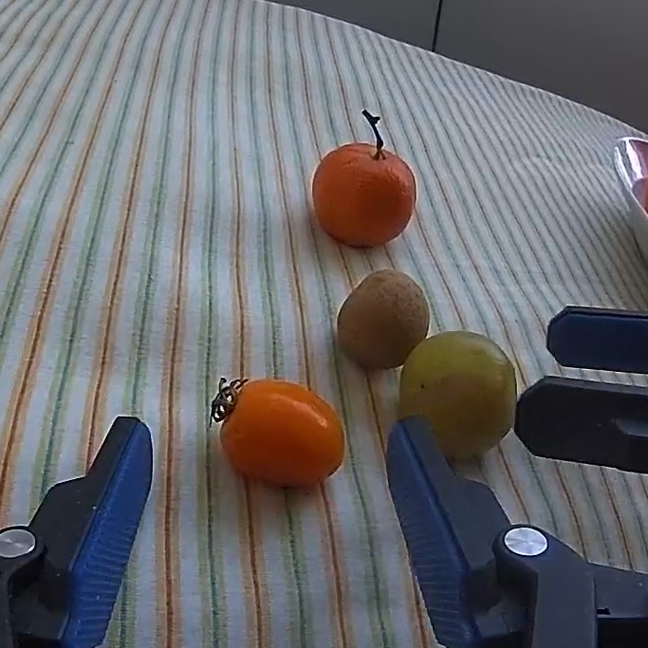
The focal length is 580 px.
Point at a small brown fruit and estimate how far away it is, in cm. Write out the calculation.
Pixel: (384, 320)
Endpoints: (351, 357), (416, 282)
Apparent span = sqrt((416 - 351)**2 + (357 - 282)**2) = 99 px
Real span ~ 2.7 cm
Distance from the camera = focal length * real span / apparent span = 580 * 2.7 / 99 = 15.8 cm
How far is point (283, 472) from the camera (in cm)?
12.6
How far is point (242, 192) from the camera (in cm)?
20.7
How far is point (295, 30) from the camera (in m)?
0.32
